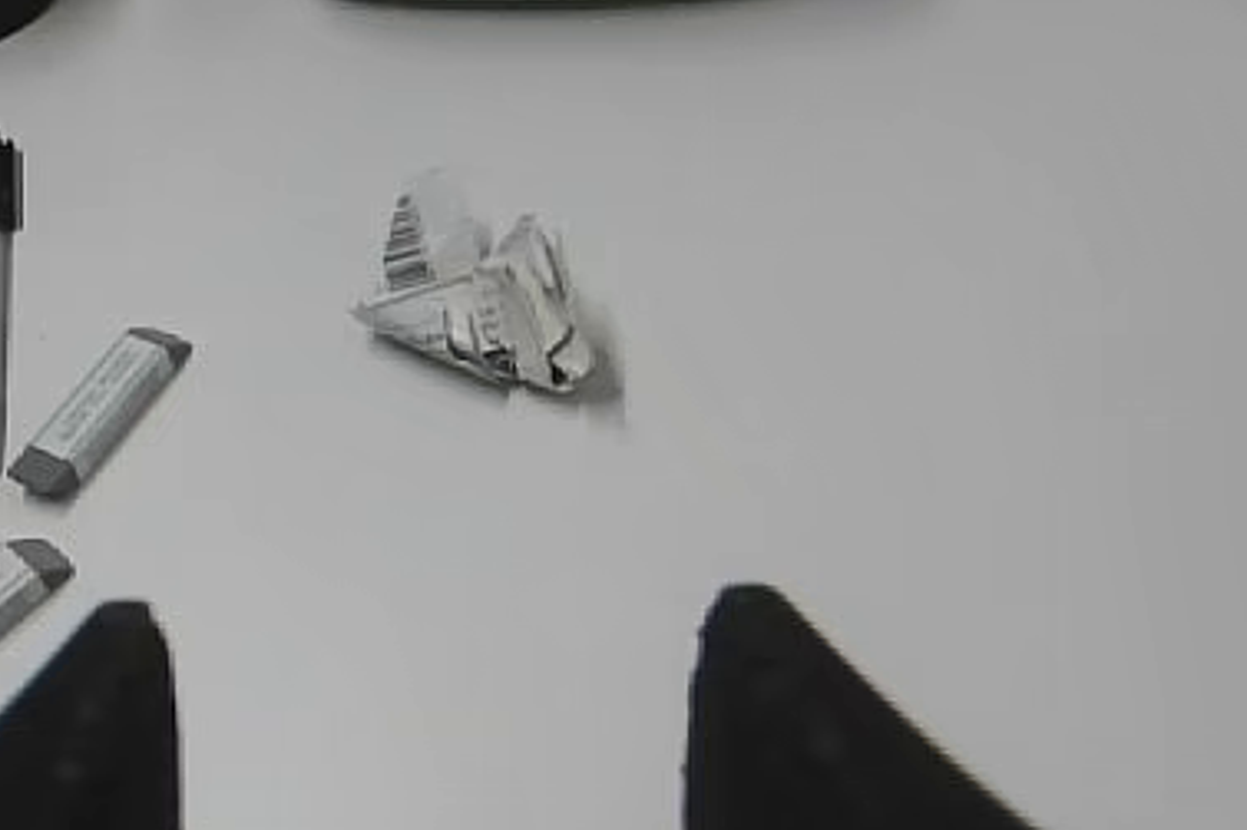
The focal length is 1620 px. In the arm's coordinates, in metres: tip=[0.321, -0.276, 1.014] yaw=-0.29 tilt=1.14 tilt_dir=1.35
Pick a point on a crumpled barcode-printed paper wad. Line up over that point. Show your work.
Crumpled barcode-printed paper wad: pixel (481, 299)
Spot straight below the gripper: below the picture
Offset right in the picture ≈ -0.016 m
Offset up in the picture ≈ 0.249 m
Picture right, in the arm's axes = (cos(yaw), sin(yaw)) = (cos(-0.29), sin(-0.29)) = (0.958, -0.286)
Picture up, in the arm's axes = (-sin(yaw), cos(yaw)) = (0.286, 0.958)
Move = offset right × picture right + offset up × picture up = -0.016 × (0.958, -0.286) + 0.249 × (0.286, 0.958) = (0.056, 0.243) m
Target = tip + move = (0.321, -0.276) + (0.056, 0.243) = (0.377, -0.033) m
Length of the move = √(0.056² + 0.243²) = 0.249 m
Lined up before the move (within 0.02 m)? 0.249 ≥ 0.02, so no
